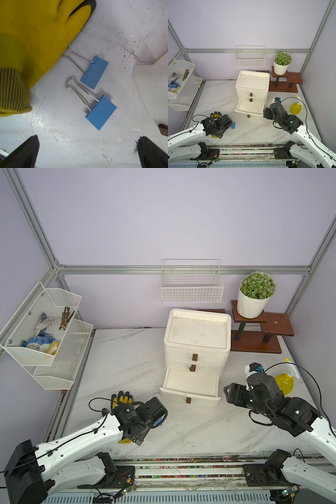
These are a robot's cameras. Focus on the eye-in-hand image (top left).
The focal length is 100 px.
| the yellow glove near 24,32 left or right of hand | left |
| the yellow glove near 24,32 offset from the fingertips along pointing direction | 79 mm |
